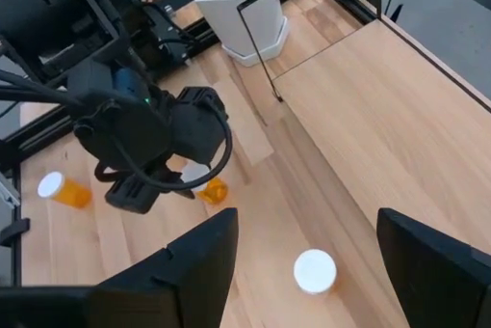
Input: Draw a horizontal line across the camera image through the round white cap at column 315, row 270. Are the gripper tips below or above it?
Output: Above.
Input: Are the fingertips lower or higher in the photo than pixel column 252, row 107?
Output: Lower.
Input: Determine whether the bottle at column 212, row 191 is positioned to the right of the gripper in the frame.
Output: No.
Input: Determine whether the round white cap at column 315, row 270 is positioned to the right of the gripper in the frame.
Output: Yes.
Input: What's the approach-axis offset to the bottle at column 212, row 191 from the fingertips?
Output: 316 millimeters.
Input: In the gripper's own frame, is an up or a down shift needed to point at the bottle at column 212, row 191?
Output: Down.
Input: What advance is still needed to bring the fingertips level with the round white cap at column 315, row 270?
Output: 172 millimeters.
